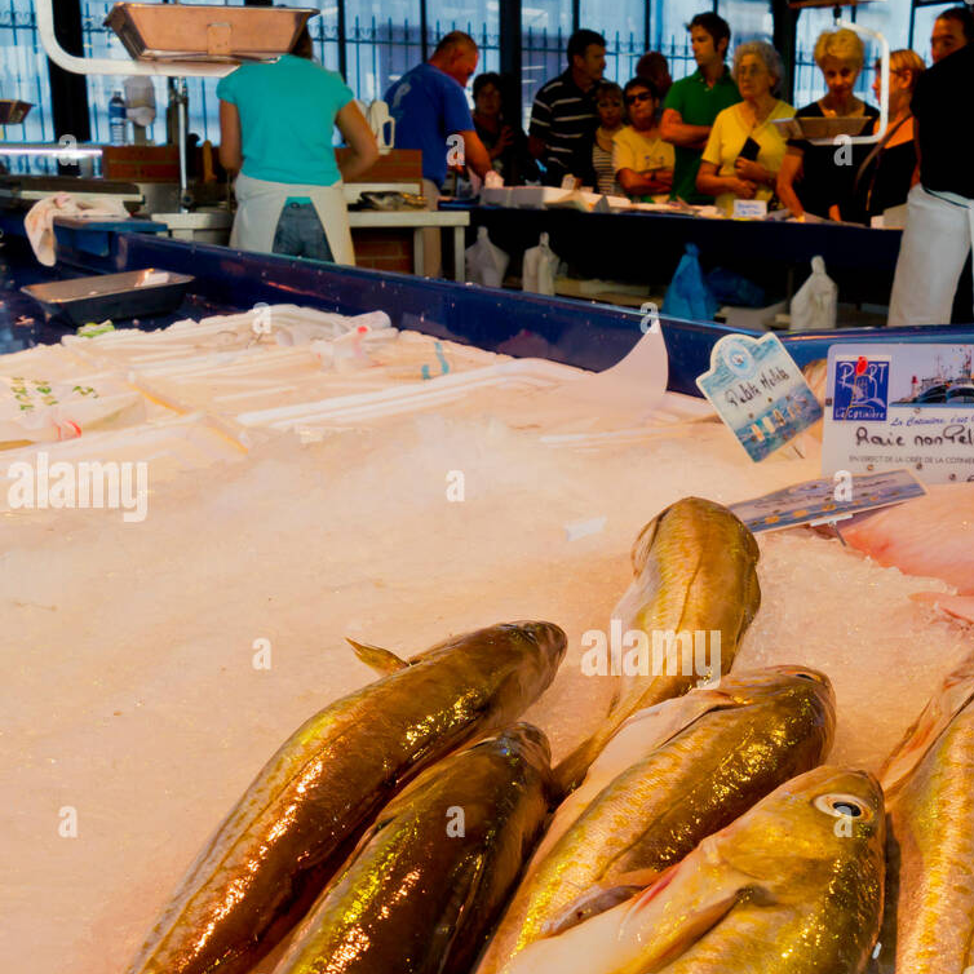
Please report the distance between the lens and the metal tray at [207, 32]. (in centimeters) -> 349.5 centimeters
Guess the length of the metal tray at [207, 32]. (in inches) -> 14.7 inches
